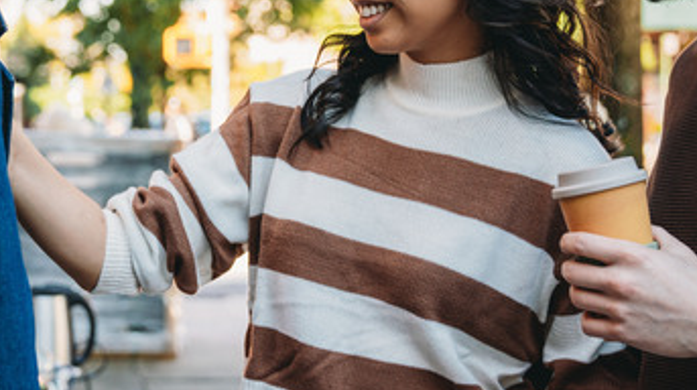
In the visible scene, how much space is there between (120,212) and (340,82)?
0.44 metres

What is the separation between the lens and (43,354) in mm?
4378

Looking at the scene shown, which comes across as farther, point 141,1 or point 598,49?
point 141,1

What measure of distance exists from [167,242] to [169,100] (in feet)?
74.5

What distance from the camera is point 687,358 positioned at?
1566mm

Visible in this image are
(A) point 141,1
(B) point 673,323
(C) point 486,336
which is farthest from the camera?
(A) point 141,1

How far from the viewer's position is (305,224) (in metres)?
1.82

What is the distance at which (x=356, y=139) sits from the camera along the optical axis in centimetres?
189

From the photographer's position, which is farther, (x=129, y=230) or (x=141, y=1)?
(x=141, y=1)

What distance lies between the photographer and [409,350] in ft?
5.75

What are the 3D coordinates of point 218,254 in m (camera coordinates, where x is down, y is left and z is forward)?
(0.11, 0.23, 1.95)

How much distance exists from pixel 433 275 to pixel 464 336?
104mm

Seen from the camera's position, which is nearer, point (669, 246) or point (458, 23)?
point (669, 246)

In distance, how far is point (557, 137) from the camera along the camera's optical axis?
5.96 feet

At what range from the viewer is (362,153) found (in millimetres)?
1865

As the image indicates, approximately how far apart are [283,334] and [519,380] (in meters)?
0.38

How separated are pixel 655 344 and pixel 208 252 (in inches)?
31.6

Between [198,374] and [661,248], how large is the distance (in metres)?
6.80

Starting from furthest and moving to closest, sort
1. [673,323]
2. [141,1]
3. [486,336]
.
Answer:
[141,1], [486,336], [673,323]

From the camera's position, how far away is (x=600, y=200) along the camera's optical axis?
1394 mm

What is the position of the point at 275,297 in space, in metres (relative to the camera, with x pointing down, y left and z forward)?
(0.17, 0.12, 1.83)

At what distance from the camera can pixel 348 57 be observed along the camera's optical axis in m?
2.01

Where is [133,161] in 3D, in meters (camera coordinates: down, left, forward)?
(-0.25, 1.63, 8.28)
